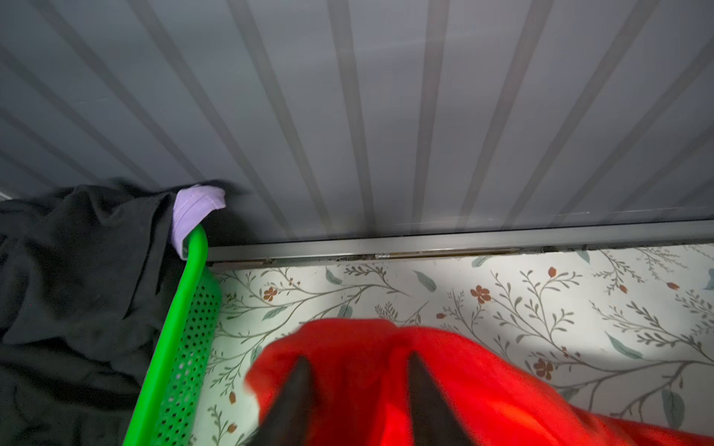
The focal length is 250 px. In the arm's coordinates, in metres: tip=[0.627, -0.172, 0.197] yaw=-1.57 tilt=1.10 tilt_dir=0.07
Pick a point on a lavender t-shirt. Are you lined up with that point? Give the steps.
Lavender t-shirt: at (195, 210)
Where the gripper would land if lowered vertically: (380, 396)
Error right in the picture ≈ -0.147 m
Error up in the picture ≈ 0.124 m
Picture right, in the arm's axes = (cos(yaw), sin(yaw)) = (cos(-1.57), sin(-1.57)) = (0.001, -1.000)
Picture up, in the arm's axes = (-sin(yaw), cos(yaw)) = (1.000, 0.001)
Move = error right * picture right + error up * picture up = -0.147 * (0.001, -1.000) + 0.124 * (1.000, 0.001) = (0.124, 0.147) m
New position = tip + move = (0.627, -0.172) + (0.124, 0.147) = (0.751, -0.025) m
Length of the move = sqrt(0.124^2 + 0.147^2) = 0.192 m
Lined up (within 0.02 m)? 0.192 >= 0.02, so no
